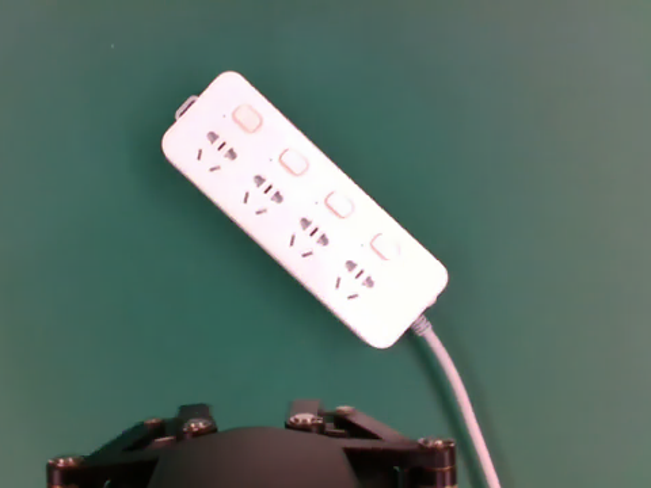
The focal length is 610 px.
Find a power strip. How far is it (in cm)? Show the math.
Location: (235, 147)
Edges: (188, 102), (417, 317)
Size in pixels = √((417 − 188)² + (317 − 102)²) = 314 px
True size ≈ 21.1 cm
Depth = focal length × true size ÷ size in pixels = 610 × 21.1 ÷ 314 = 41.0 cm
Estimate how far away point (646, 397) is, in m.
0.454
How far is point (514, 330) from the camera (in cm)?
44.8
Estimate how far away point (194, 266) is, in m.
0.433
